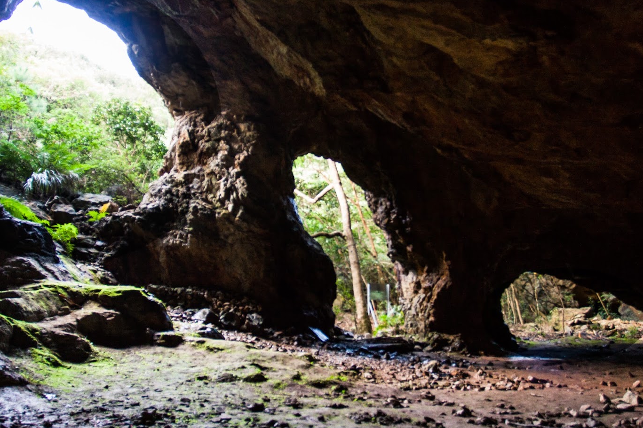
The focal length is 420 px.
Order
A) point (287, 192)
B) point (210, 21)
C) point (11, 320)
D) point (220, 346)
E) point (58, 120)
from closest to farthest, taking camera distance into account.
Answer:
point (11, 320)
point (220, 346)
point (210, 21)
point (287, 192)
point (58, 120)

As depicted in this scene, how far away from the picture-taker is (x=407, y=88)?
634cm

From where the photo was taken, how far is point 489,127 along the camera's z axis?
643 centimetres

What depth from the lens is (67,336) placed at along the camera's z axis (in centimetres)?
426

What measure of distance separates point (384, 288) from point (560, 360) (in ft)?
58.0

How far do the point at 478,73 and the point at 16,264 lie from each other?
6.41 m

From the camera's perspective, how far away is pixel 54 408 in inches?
115

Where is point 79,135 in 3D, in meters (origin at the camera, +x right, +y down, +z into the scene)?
(-6.69, -2.18, 11.52)

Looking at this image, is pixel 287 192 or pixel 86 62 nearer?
pixel 287 192

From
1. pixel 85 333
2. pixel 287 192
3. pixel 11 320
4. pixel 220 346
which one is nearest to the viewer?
pixel 11 320

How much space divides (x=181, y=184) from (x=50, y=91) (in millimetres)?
15226

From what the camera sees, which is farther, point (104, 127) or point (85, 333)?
point (104, 127)

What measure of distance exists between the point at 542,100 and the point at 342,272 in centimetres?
1912

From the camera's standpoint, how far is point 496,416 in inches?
156

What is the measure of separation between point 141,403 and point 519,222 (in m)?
9.32

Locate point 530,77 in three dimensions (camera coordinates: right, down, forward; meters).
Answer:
(2.56, -1.68, 5.07)

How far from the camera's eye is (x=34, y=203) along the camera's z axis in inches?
362

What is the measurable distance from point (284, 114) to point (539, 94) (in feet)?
21.3

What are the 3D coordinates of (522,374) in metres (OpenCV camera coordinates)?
(3.36, 2.67, 7.06)

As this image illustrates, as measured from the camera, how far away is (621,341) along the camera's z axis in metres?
13.2

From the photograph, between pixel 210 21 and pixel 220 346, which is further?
pixel 210 21

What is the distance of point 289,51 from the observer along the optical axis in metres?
7.15

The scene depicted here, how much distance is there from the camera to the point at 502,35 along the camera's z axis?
4347mm
